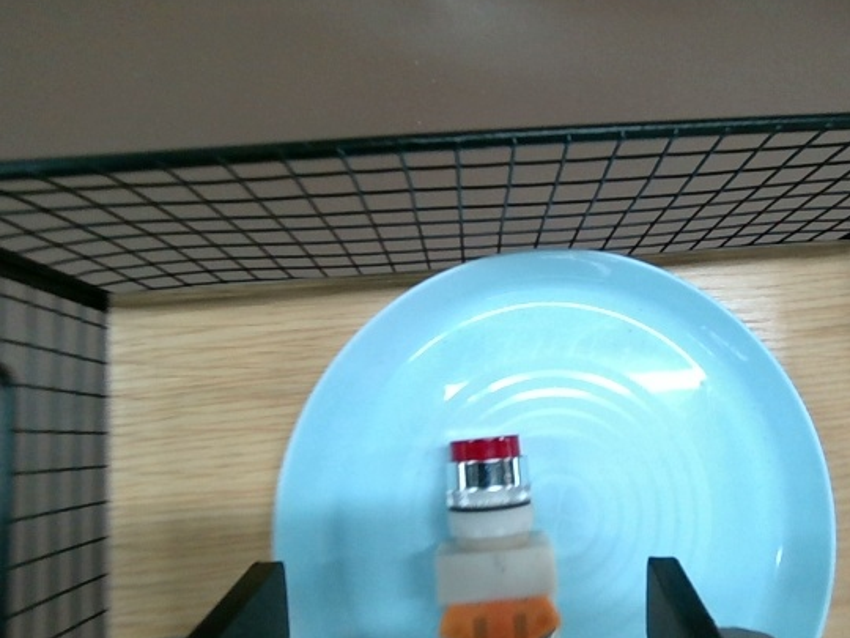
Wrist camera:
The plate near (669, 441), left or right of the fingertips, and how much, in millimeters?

right: 73 millimeters

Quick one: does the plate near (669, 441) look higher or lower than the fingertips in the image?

higher

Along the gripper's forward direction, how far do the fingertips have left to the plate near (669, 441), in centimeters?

7.6 centimeters

